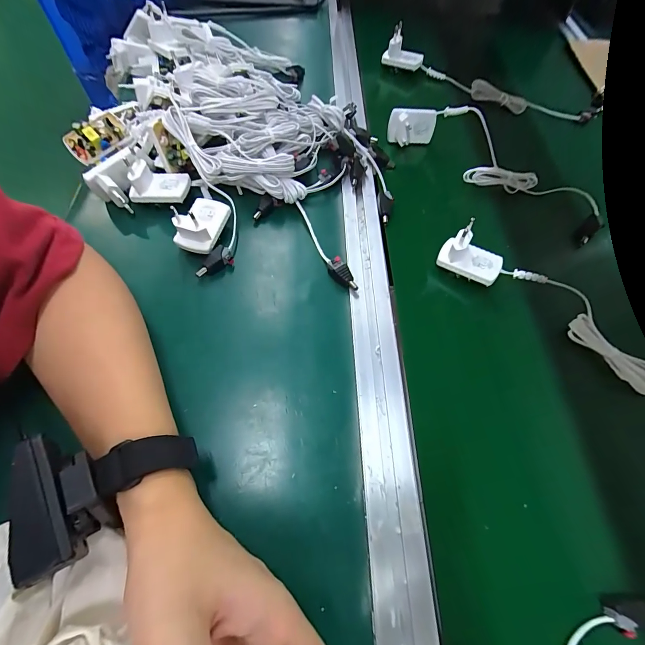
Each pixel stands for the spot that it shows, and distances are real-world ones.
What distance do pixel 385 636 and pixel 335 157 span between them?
44.5 centimetres

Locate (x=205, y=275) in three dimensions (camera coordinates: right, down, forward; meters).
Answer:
(-0.115, -0.046, 0.335)

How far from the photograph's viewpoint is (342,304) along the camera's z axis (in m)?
0.329

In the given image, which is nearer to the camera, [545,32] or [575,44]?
[575,44]

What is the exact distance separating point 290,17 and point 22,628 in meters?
0.861

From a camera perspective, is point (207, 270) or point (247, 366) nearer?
point (247, 366)

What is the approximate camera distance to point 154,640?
0.144m

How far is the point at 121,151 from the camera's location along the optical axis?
0.348m

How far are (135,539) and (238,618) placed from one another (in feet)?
0.217

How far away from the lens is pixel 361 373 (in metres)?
0.299

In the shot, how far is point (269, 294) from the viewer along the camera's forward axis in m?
0.328

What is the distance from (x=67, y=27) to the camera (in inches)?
45.81

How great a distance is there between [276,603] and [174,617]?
48mm

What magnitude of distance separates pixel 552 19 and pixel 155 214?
90.4 centimetres

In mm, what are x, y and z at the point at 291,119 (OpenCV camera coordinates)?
(-36, -237, 396)

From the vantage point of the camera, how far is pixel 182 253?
1.120 ft

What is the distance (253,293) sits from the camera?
1.075 ft

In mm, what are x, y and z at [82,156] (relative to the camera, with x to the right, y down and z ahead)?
(-248, -172, 352)

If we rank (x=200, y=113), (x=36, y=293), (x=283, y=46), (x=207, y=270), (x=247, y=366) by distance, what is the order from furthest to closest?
1. (x=283, y=46)
2. (x=200, y=113)
3. (x=207, y=270)
4. (x=247, y=366)
5. (x=36, y=293)

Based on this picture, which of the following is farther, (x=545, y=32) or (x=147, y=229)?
(x=545, y=32)

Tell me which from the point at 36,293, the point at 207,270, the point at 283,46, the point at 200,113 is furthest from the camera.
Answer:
the point at 283,46

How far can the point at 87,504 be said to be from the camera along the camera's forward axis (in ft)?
0.586

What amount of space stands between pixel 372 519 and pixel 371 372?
11.3 centimetres
